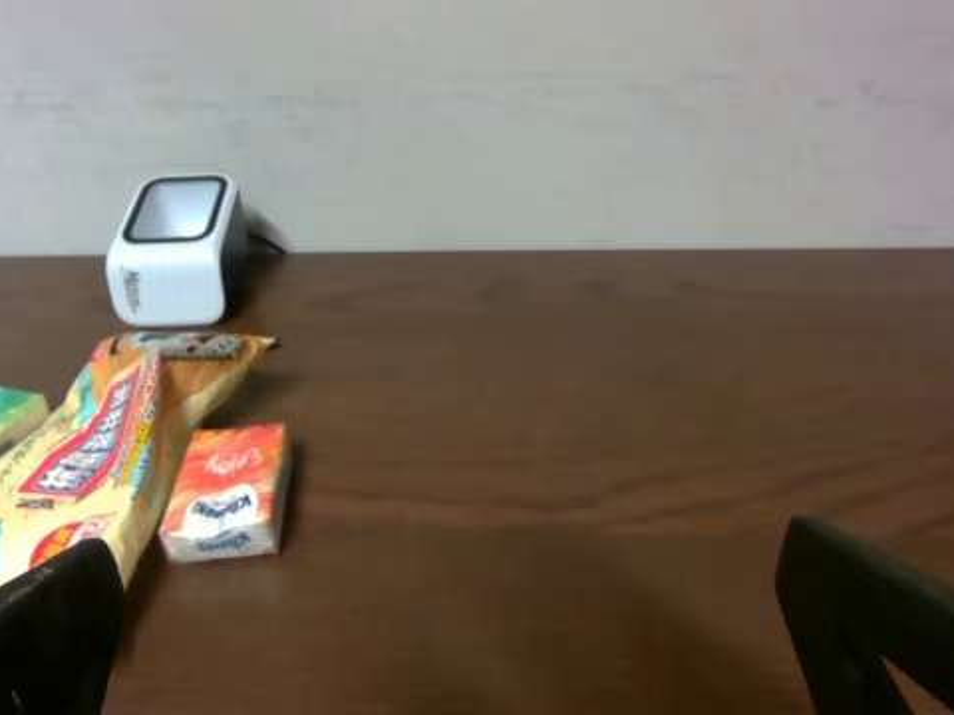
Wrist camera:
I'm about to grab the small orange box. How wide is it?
approximately 2.1 inches
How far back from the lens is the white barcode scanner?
approximately 18.7 inches
